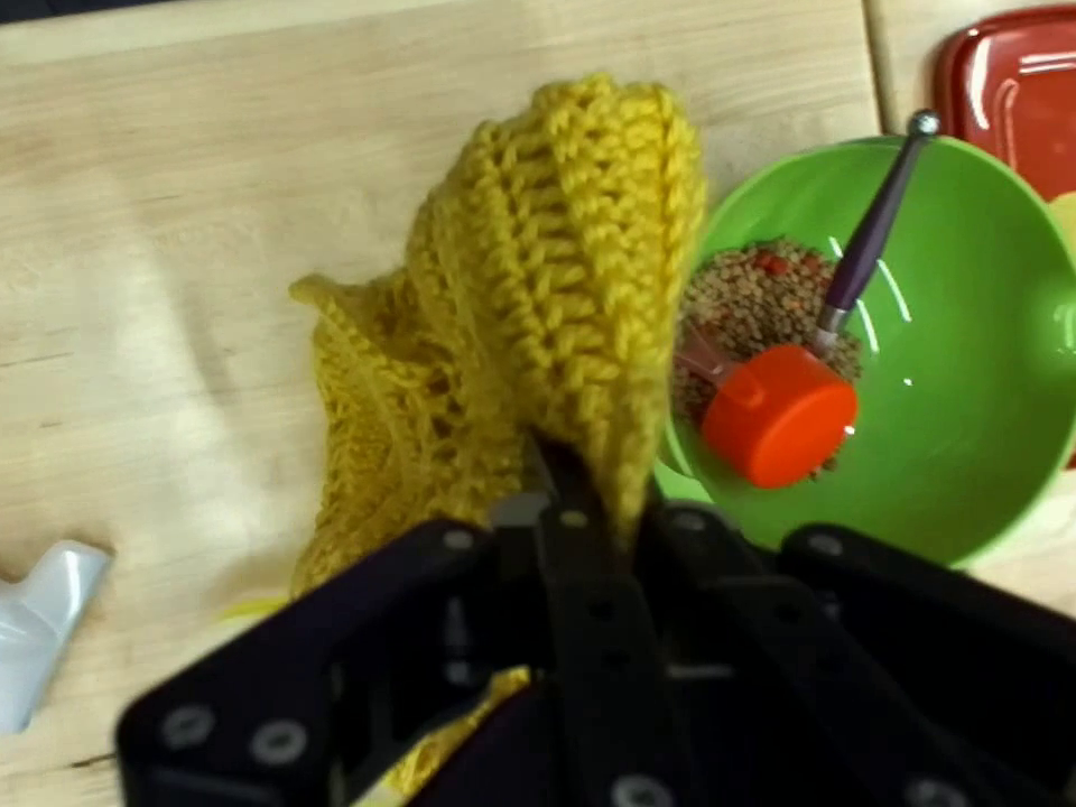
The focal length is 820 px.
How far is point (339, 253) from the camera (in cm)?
39.1
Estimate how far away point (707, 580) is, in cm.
10.9
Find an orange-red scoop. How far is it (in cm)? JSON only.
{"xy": [781, 414], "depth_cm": 34.8}
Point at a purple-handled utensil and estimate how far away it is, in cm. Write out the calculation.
Pixel: (873, 230)
Edges: (821, 338), (930, 111)
Span in the image = sqrt((930 - 821)**2 + (338 - 111)**2) = 252 px
Actual span ~ 10.2 cm
Depth = focal length * actual span / span in the image = 820 * 10.2 / 252 = 33.2 cm
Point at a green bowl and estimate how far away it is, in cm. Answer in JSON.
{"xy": [965, 325], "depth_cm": 39.0}
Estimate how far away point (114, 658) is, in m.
0.386
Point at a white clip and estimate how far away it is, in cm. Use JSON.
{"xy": [1, 633], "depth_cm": 34.8}
